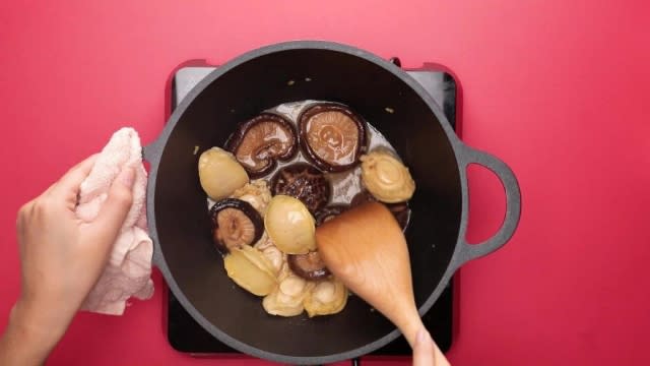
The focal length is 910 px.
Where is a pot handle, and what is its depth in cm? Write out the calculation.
Pixel: (510, 203)
Opposite edges: (493, 156), (493, 251)
Size in the image = 251 - 156 = 95 px
True size ≈ 7.3 cm
Depth = focal length × true size / size in the image = 910 × 7.3 / 95 = 69.9 cm
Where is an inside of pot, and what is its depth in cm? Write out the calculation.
Pixel: (248, 104)
Opposite edges: (184, 296), (415, 95)
Size in the image = √((415 - 184)² + (296 - 95)²) = 306 px
True size ≈ 26.5 cm
Depth = focal length × true size / size in the image = 910 × 26.5 / 306 = 78.8 cm
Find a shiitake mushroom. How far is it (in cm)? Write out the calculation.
Pixel: (263, 143)
Opposite edges: (235, 157), (294, 129)
Size in the image = √((294 - 235)² + (157 - 129)²) = 65 px
True size ≈ 6.0 cm
Depth = focal length × true size / size in the image = 910 × 6.0 / 65 = 84.0 cm
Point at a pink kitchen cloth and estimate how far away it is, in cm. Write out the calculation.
Pixel: (131, 233)
Opposite edges: (117, 131), (121, 314)
Size in the image = √((121 - 117)² + (314 - 131)²) = 183 px
True size ≈ 14.9 cm
Depth = focal length × true size / size in the image = 910 × 14.9 / 183 = 74.1 cm
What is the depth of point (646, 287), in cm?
86.5
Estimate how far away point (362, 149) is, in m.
0.839
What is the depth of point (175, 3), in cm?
85.7
